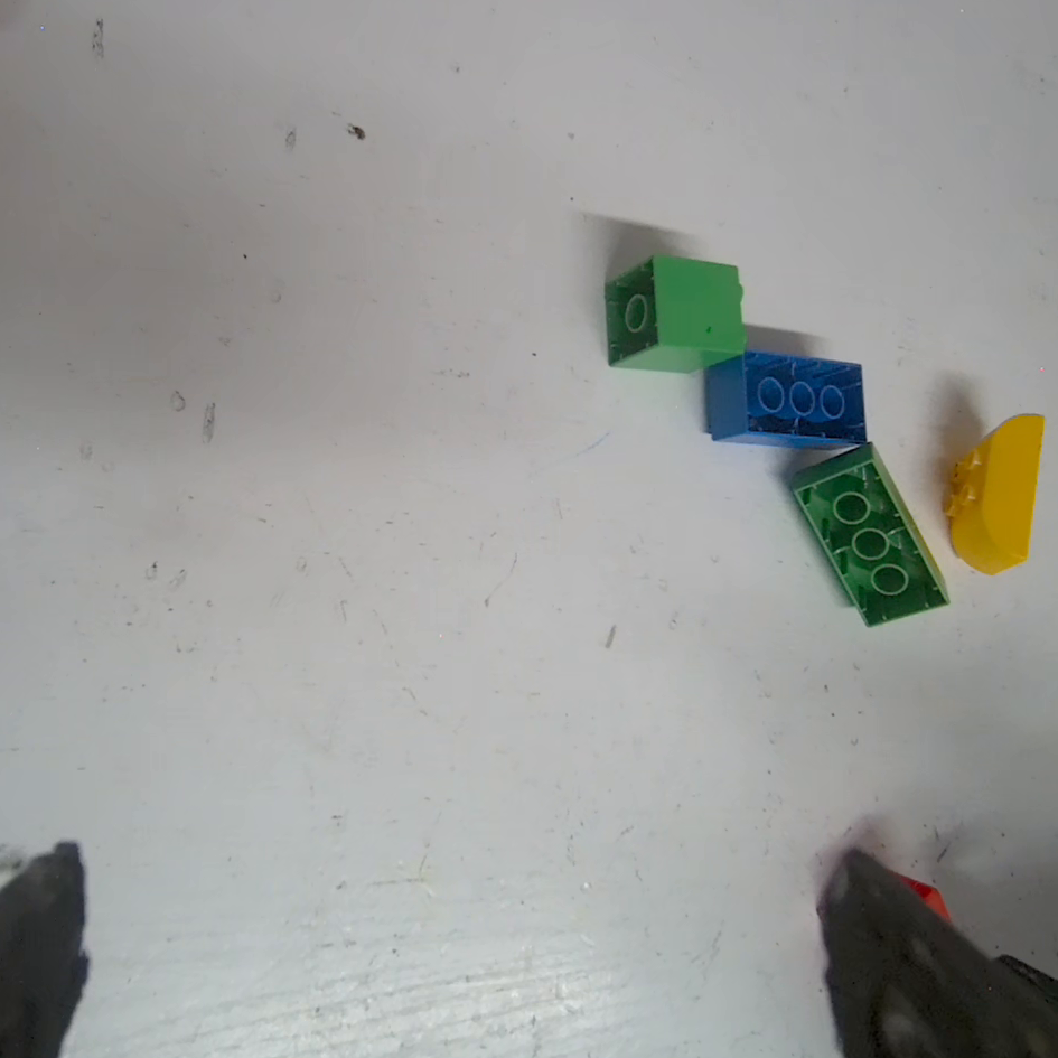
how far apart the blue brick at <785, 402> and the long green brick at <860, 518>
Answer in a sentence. The blue brick at <785, 402> and the long green brick at <860, 518> sit about 5.4 cm from each other.
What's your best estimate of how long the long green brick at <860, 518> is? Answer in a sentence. Taking its longest dimension, the long green brick at <860, 518> measures about 6.9 cm.
